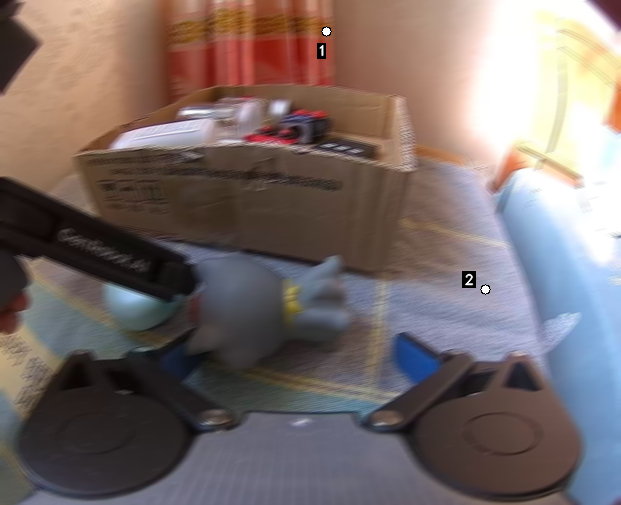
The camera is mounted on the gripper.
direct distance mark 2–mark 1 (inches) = 35.0
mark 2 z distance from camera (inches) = 7.2
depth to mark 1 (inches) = 26.4
